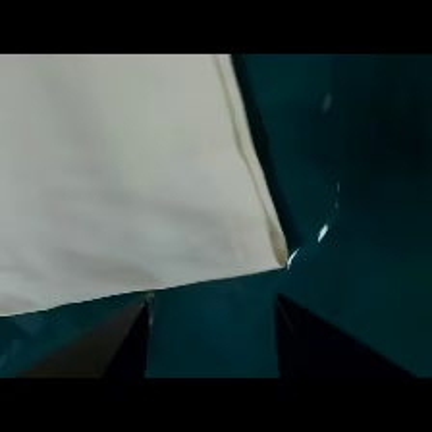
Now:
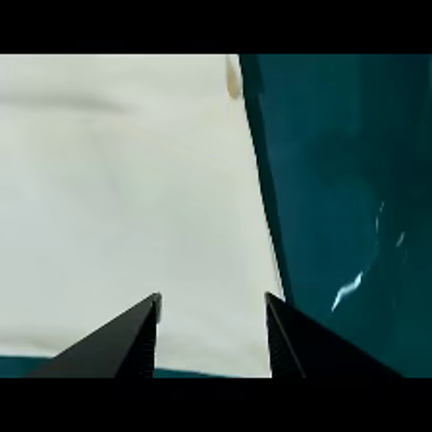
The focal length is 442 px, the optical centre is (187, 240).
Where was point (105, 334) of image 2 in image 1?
on the gripper
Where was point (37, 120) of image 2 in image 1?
out of view
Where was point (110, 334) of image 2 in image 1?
on the gripper
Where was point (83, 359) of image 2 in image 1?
on the gripper
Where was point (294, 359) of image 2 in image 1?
on the gripper
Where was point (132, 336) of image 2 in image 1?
on the gripper
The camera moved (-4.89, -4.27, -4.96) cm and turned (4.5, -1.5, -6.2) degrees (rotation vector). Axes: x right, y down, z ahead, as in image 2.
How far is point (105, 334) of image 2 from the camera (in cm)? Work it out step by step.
Same point in image 1: it moves with the camera, so can't triangulate
Depth by eye ~ 12.9 cm
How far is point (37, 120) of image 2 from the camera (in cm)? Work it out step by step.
Same point in image 1: out of view, so can't triangulate
Depth by eye ~ 28.1 cm
